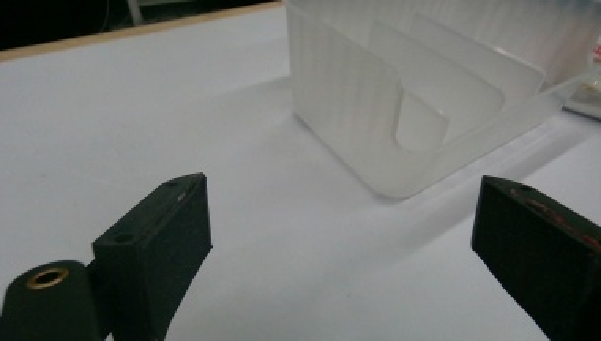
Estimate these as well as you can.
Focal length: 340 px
In this picture, how far from the camera is pixel (341, 63), in cm? Answer: Approximately 21.3 centimetres.
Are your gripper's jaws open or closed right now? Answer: The jaws are open, with a wide gap between them.
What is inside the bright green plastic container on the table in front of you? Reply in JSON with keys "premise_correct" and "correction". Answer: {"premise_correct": false, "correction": "The plastic container is translucent white, not bright green."}
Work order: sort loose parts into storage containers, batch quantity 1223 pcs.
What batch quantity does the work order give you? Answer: The work order gives a batch quantity of 1223 pcs.
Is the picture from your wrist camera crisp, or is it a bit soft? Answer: The picture is a bit soft and grainy.
